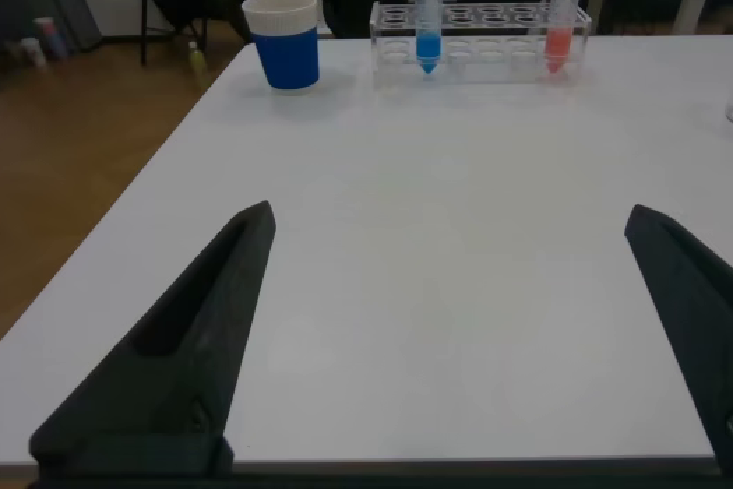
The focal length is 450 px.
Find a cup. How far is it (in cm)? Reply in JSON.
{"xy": [281, 13], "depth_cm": 43.8}
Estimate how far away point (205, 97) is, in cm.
50.3
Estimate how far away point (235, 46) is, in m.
2.673
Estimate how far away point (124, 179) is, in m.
1.652
